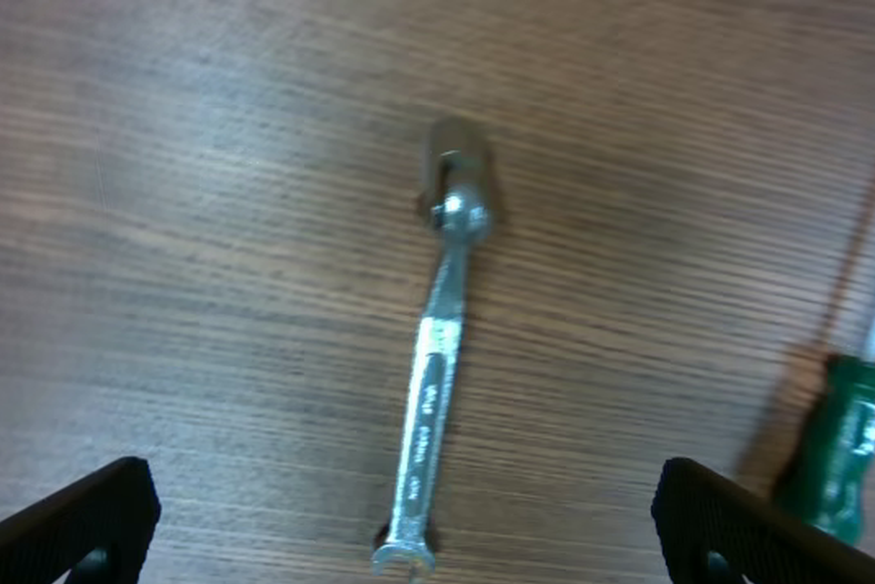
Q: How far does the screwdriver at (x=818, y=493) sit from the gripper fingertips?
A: 13.7 cm.
